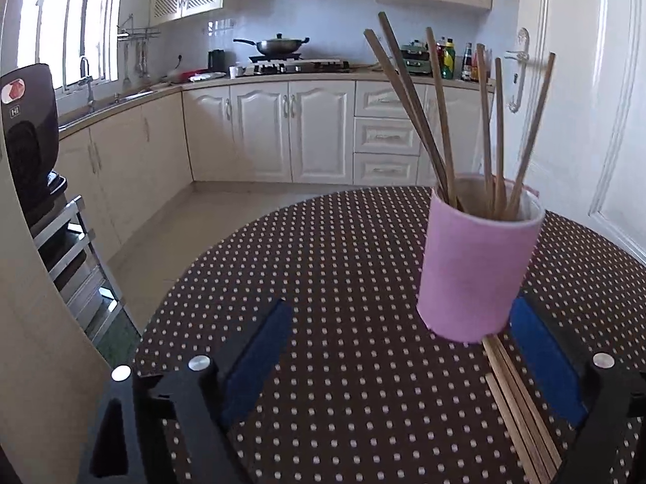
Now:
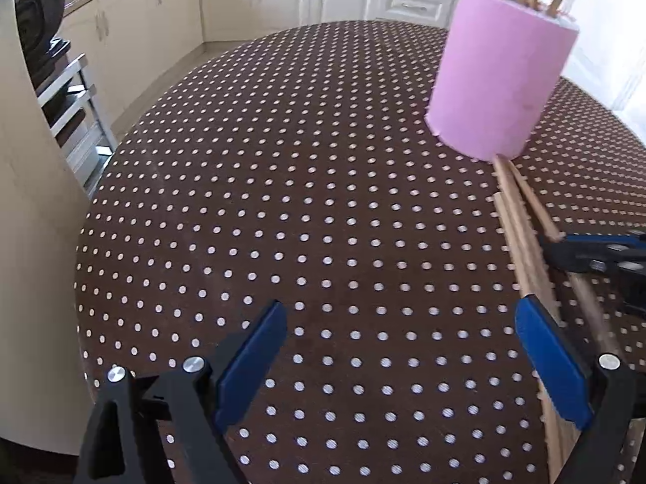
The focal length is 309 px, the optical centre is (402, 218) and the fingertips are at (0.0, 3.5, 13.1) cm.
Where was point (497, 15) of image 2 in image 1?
[469, 230]
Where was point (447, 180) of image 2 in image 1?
[444, 371]
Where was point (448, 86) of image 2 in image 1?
[432, 289]
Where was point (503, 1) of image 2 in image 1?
[473, 219]
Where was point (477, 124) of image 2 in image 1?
[464, 319]
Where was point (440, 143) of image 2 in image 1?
[433, 334]
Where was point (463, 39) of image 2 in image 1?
[441, 250]
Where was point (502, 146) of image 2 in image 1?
[489, 328]
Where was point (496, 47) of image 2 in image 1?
[470, 259]
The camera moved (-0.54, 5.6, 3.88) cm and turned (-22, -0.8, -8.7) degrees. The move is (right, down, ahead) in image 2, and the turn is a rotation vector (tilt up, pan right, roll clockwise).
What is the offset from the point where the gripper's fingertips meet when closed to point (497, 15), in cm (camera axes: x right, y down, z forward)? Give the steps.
Match in image 1: (469, 230)
Lens distortion: too large to triangulate
Depth ~ 13.8 cm
Right of the camera ~ 5.2 cm
Down from the camera ~ -11.2 cm
Offset = (right, down, depth) - fingertips = (5.2, -11.2, 13.8) - (0.0, 3.5, 13.1) = (5.2, -14.7, 0.7) cm
If I closed now, would that point be between the fingertips? no
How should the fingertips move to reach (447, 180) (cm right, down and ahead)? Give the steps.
Match in image 1: (444, 371)
Lens distortion: too large to triangulate
Depth ~ 19.6 cm
Right of the camera = (x - centre x) * depth / focal length = (447 - 402) * 19.6 / 309 = 2.9 cm
Down from the camera = (y - centre y) * depth / focal length = (180 - 218) * 19.6 / 309 = -2.4 cm
Offset = (right, down, depth) - fingertips = (2.9, -2.4, 19.6) - (0.0, 3.5, 13.1) = (2.9, -5.9, 6.5) cm
If I closed now, would that point be between the fingertips? no
